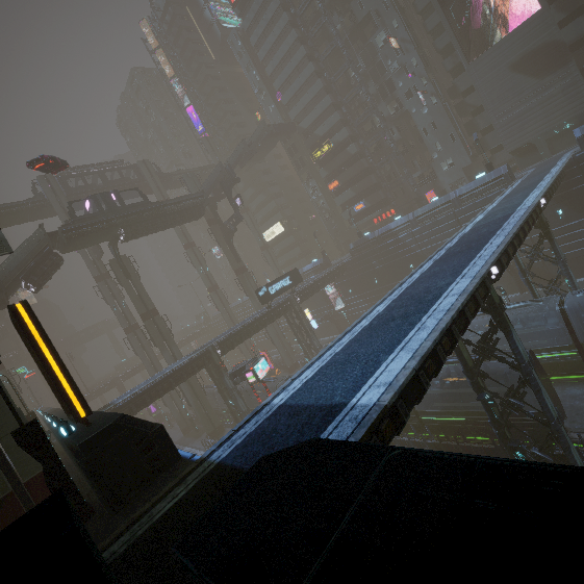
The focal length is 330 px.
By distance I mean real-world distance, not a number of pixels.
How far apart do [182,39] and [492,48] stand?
6596 cm

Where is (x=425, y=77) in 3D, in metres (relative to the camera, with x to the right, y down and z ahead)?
(19.19, -30.86, 46.24)

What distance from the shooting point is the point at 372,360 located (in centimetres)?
928

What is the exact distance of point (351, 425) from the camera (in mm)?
6800

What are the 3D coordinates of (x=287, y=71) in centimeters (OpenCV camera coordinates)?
(-70, -3881, 5711)

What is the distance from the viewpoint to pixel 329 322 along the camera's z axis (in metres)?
62.5

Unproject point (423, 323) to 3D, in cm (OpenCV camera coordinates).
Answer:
(393, 93, 991)

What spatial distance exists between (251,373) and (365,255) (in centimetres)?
2885

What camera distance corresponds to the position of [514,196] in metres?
24.4

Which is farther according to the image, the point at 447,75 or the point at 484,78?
the point at 447,75

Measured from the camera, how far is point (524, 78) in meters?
38.2

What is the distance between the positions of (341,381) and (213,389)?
48.6 meters

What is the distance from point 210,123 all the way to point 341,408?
81.8 metres

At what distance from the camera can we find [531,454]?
16.4 m

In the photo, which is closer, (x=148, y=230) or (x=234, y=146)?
(x=148, y=230)

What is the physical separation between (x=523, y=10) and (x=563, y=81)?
77.6 feet

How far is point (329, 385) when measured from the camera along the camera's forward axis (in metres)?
9.21

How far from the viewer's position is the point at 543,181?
2376 centimetres

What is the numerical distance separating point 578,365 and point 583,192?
19.2 m

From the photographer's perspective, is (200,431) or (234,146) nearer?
(200,431)

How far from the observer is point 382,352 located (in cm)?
945

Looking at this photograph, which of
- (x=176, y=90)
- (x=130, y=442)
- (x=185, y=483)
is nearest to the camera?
(x=185, y=483)

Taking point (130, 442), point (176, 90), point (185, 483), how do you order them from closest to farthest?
point (185, 483)
point (130, 442)
point (176, 90)
